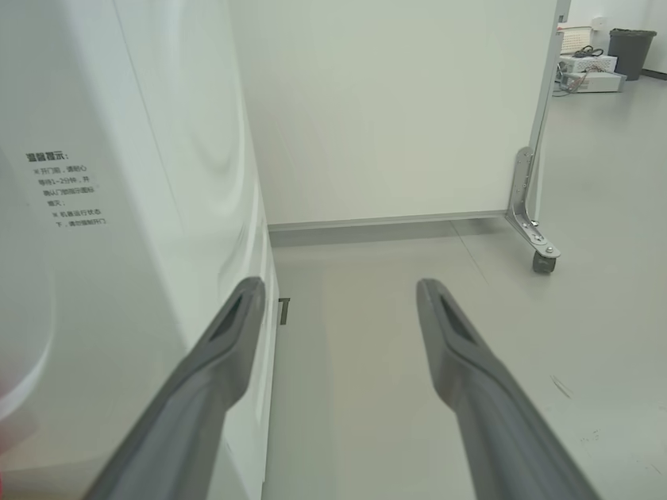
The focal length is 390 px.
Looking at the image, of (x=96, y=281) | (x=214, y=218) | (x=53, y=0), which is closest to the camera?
(x=53, y=0)

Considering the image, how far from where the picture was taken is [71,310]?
0.26 meters

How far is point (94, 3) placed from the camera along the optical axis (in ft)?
0.66

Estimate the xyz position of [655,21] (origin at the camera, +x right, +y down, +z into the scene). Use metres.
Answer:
(2.692, -1.921, 3.363)

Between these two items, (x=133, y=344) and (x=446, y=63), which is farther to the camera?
(x=446, y=63)

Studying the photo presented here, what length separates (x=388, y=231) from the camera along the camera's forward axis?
111.8 cm

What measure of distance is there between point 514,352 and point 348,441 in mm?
348

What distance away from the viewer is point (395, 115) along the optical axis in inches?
34.99

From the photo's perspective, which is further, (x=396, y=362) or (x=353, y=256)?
(x=353, y=256)

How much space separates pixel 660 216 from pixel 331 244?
0.95 m

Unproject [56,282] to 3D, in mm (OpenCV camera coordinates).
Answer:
(-180, 21, 246)

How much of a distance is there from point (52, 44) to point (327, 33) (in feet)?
2.31

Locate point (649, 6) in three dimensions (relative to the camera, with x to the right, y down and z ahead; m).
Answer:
(2.659, -2.051, 3.385)

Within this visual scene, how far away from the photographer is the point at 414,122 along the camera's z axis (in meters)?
0.90

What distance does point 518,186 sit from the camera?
1.00 m

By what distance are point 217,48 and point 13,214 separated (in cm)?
33.8

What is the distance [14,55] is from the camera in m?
0.18

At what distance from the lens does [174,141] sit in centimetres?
29.8

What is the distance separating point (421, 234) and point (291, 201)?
0.38m

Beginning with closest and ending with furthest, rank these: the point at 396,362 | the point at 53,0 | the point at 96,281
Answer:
1. the point at 53,0
2. the point at 96,281
3. the point at 396,362

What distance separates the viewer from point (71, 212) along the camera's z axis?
22.3cm

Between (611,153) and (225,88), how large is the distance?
5.676ft

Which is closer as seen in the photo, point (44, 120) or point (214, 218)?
point (44, 120)
